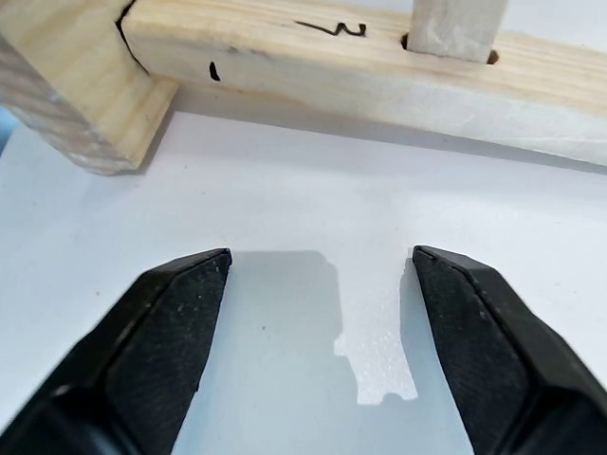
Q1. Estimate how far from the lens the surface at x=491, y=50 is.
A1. 9.9 centimetres.

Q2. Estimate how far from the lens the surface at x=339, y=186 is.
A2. 11.2 centimetres.

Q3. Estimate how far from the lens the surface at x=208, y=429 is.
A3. 8.2 centimetres.

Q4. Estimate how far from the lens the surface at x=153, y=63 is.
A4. 9.7 centimetres.

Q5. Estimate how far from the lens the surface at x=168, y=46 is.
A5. 9.2 centimetres.

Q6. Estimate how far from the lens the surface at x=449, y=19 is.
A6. 8.3 centimetres.

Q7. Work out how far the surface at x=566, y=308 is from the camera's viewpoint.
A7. Approximately 9.8 centimetres.

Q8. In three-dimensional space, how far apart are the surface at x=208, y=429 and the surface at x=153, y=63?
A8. My estimate is 11.7 centimetres.

